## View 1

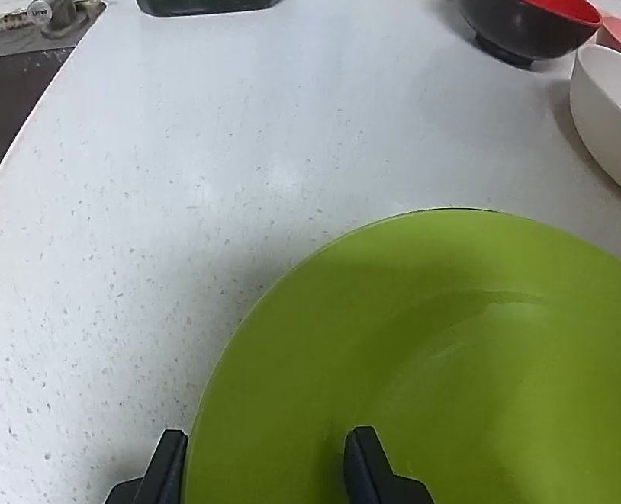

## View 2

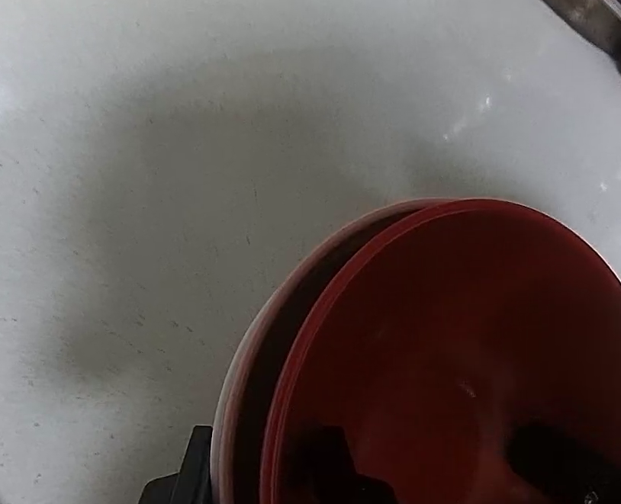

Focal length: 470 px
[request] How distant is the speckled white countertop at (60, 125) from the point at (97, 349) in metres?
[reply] ~0.104 m
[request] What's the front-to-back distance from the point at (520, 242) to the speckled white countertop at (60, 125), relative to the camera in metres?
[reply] by 0.069 m
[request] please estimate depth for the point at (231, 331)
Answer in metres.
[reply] It's roughly 0.173 m from the lens.
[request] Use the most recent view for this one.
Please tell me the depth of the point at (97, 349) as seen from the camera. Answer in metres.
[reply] About 0.154 m from the camera.
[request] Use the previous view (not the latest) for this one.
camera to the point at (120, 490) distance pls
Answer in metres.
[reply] It's roughly 0.085 m from the lens.
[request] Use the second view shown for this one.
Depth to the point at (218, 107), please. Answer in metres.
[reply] Close to 0.212 m.
